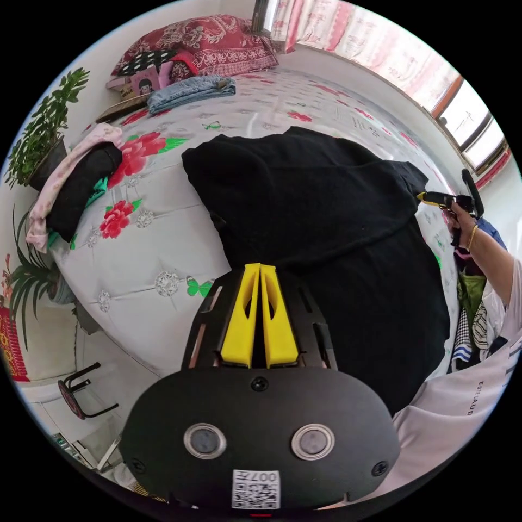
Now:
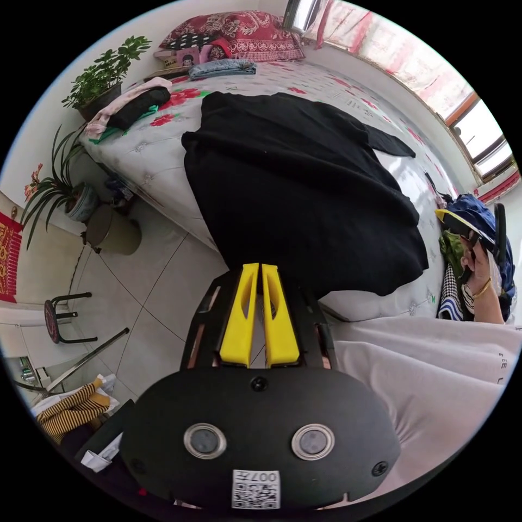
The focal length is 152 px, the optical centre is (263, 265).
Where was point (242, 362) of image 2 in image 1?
on the gripper
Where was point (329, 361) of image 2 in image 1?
on the gripper
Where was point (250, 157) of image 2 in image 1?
hidden
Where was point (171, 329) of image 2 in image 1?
hidden
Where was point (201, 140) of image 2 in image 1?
hidden
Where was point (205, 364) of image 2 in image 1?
on the gripper
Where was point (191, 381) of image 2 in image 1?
on the gripper
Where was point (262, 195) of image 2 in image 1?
hidden
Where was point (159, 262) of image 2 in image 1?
hidden
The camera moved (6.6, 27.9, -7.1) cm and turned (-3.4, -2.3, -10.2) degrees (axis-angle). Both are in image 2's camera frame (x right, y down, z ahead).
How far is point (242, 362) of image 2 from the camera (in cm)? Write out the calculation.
In image 1: it moves with the camera, so can't triangulate
Estimated depth ≈ 5.9 cm
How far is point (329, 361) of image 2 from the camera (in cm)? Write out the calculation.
In image 1: it moves with the camera, so can't triangulate
Estimated depth ≈ 5.8 cm
